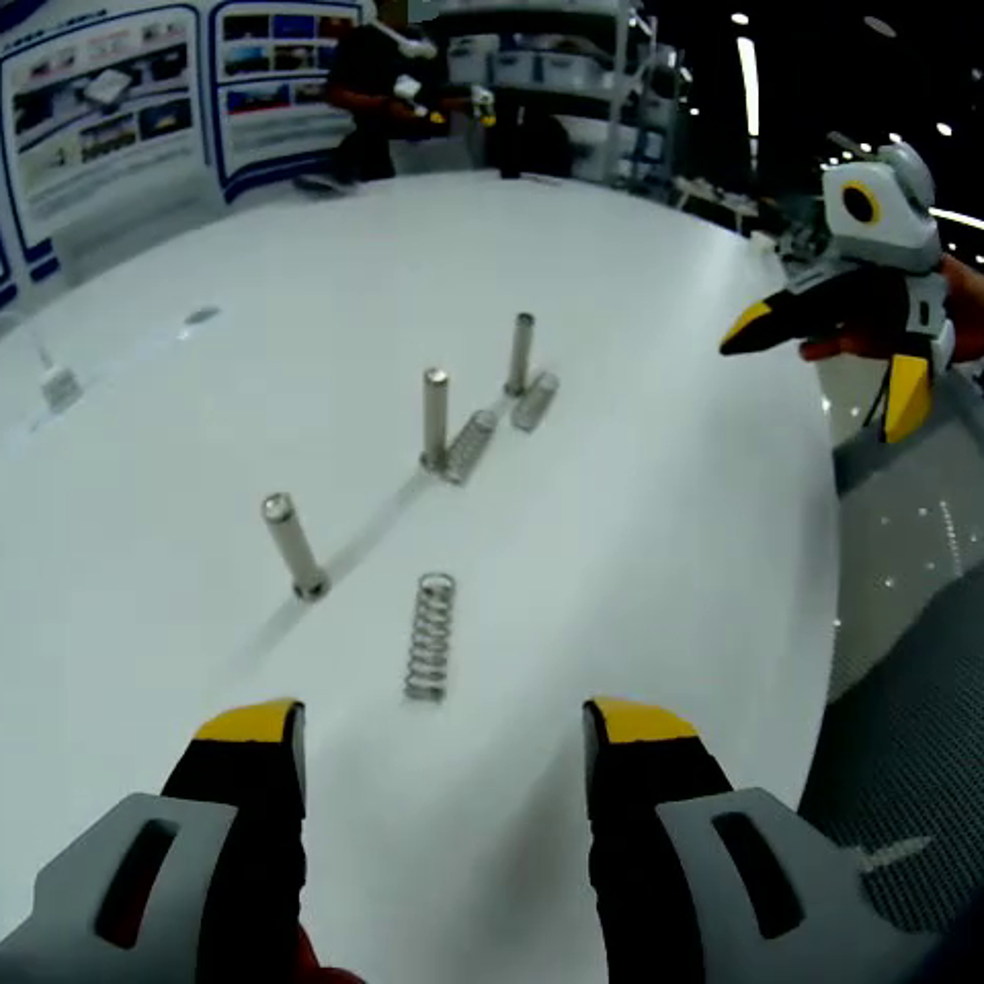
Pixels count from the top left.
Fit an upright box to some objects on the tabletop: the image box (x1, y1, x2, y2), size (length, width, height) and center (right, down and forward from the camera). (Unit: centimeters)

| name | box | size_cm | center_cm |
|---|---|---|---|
| metal bolt | [262, 492, 328, 601] | [1.2, 1.1, 5.8] | [-7.4, 2.5, 15.5] |

